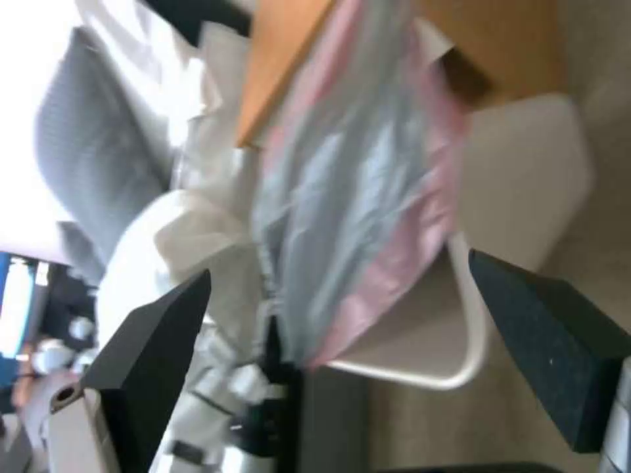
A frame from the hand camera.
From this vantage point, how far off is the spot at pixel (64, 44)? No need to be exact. About 27 in.
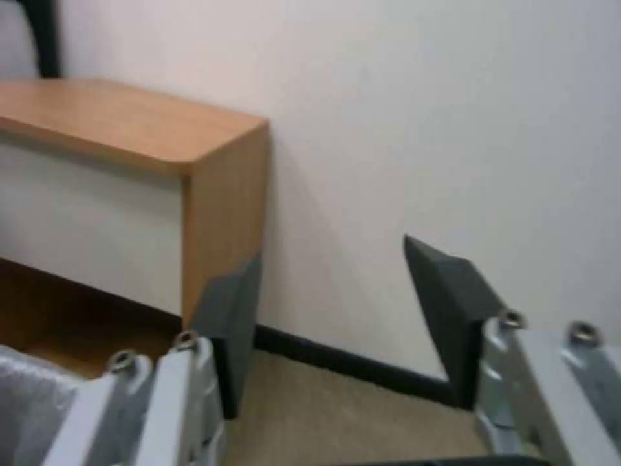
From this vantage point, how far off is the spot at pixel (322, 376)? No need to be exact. About 31 in.
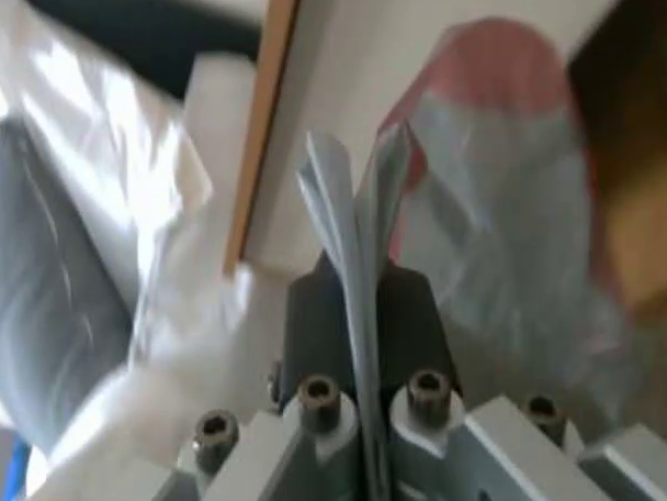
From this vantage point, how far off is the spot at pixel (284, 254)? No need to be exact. About 19 in.
